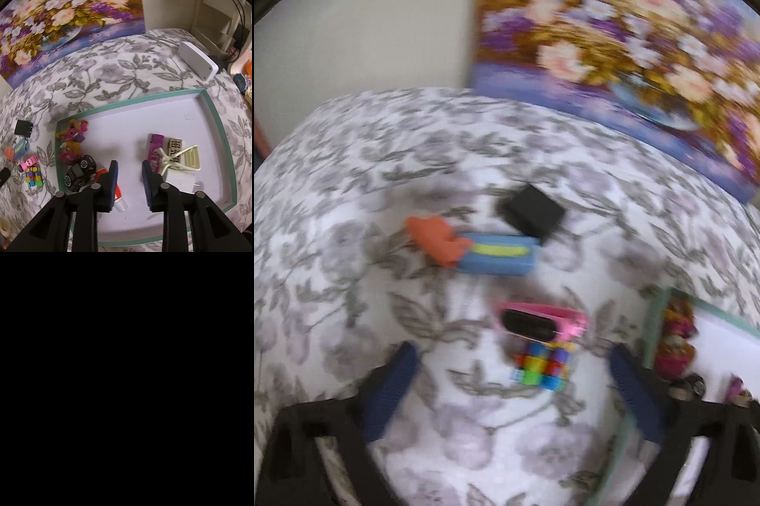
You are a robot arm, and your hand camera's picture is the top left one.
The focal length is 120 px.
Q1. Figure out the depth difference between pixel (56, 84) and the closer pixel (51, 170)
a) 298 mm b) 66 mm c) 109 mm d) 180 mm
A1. b

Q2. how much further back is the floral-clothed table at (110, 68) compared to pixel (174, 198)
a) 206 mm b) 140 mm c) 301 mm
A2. a

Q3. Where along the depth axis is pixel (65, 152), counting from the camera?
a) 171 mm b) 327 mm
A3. a

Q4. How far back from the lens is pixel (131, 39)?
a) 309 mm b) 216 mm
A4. a

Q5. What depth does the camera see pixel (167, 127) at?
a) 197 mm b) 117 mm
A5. a

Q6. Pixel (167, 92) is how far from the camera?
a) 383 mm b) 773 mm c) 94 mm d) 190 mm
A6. d

